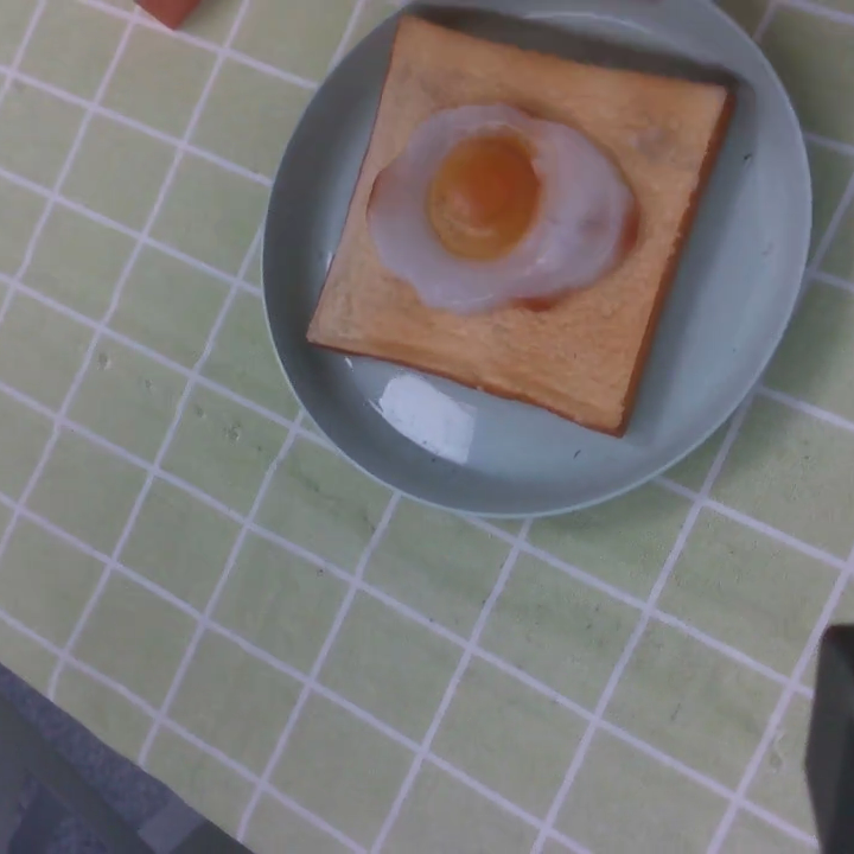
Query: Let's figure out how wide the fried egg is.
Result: 0.087 m
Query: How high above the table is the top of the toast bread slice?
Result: 0.023 m
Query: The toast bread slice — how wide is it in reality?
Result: 0.114 m
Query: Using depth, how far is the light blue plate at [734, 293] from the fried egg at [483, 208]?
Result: 0.085 m
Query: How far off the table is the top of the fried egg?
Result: 0.029 m
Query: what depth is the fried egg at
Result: 0.347 m
